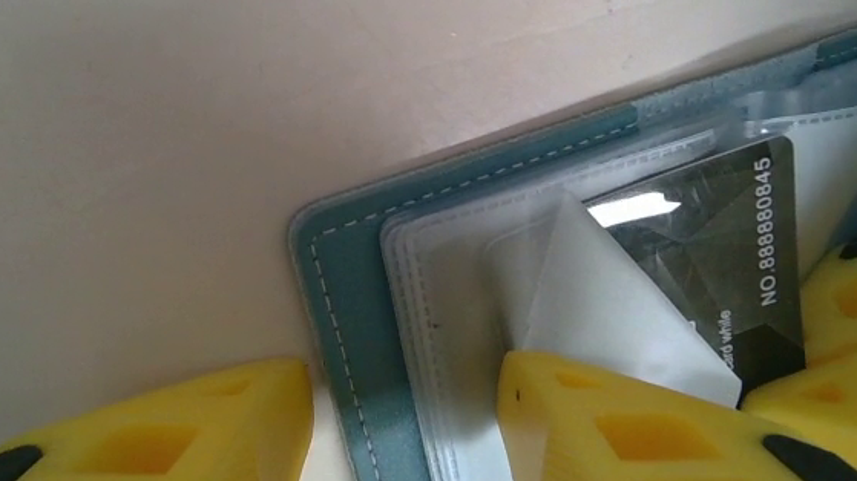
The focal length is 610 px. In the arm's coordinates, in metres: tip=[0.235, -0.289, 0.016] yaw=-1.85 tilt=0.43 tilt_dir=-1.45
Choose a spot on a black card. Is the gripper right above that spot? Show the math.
Black card: at (710, 225)
Where the gripper would land: (398, 379)
Error right in the image: about 0.055 m
Error up in the image: about 0.018 m
Image right, in the arm's axes = (cos(yaw), sin(yaw)) = (cos(-1.85), sin(-1.85)) = (-0.276, -0.961)
Image up, in the arm's axes = (-sin(yaw), cos(yaw)) = (0.961, -0.276)
Move = error right * image right + error up * image up = 0.055 * (-0.276, -0.961) + 0.018 * (0.961, -0.276) = (0.002, -0.058) m
Target = tip + move = (0.235, -0.289) + (0.002, -0.058) = (0.237, -0.347) m
Distance to move = sqrt(0.002^2 + (-0.058)^2) = 0.058 m
Lined up (within 0.02 m)? 0.058 >= 0.02, so no
